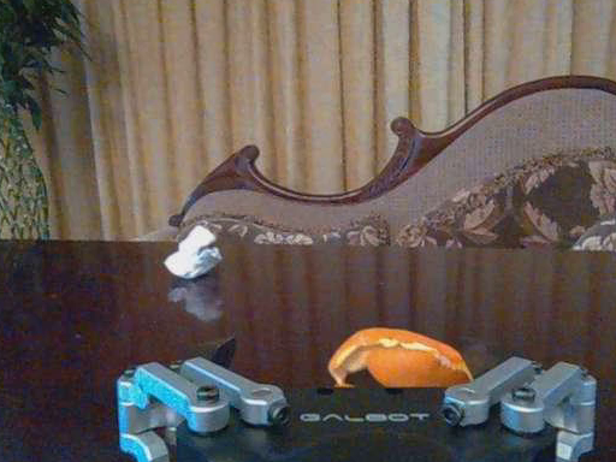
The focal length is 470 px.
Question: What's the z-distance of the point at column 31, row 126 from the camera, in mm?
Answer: About 2213 millimeters

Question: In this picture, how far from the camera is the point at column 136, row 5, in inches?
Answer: About 91 inches

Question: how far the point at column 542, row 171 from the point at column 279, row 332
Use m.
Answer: About 1.18 meters

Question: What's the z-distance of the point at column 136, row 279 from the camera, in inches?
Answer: About 16 inches

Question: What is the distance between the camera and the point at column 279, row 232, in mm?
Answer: About 1546 millimeters

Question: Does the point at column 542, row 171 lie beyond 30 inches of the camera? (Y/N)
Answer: Y

